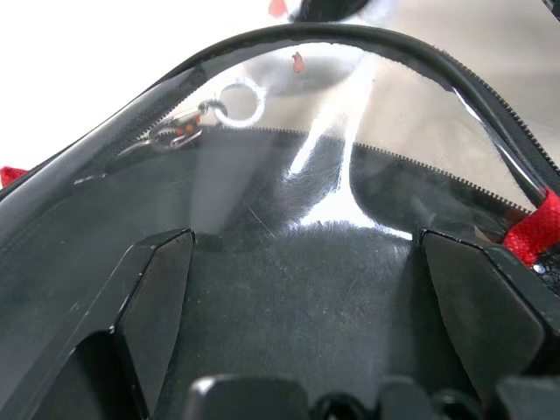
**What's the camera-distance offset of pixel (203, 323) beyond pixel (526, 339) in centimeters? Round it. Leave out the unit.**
3

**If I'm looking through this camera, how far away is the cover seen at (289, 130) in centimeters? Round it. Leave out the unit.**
13

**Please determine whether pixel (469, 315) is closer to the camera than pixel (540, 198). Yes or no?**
yes

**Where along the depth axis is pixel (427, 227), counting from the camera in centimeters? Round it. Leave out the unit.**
11

